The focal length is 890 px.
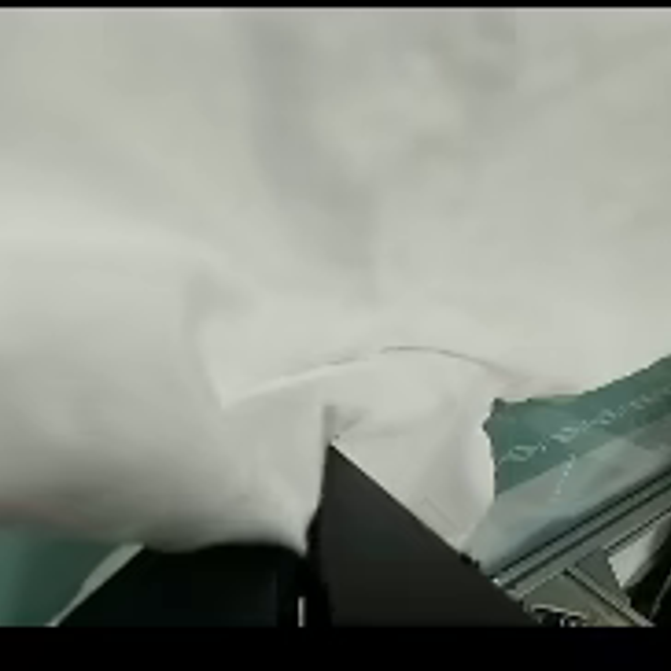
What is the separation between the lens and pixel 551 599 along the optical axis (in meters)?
0.48

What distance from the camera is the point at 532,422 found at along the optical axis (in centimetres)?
35.0

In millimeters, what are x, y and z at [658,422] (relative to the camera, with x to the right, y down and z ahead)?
(167, 45, 463)

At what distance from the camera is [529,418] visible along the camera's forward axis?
34.5cm

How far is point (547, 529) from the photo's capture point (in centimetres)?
42.5

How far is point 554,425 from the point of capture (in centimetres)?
36.7

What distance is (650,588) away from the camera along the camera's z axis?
634mm

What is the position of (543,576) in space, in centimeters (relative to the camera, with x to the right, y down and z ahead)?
(10.6, 12.3, 45.3)

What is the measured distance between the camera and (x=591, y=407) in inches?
15.16

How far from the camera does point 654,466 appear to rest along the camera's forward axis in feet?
1.64

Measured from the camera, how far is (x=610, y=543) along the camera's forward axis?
505 mm
